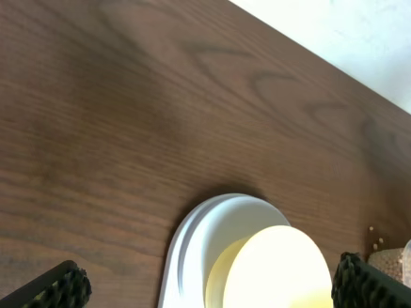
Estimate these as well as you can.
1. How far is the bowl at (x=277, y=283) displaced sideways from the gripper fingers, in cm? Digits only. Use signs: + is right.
+6.1
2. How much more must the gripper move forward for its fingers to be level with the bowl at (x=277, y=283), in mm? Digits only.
135
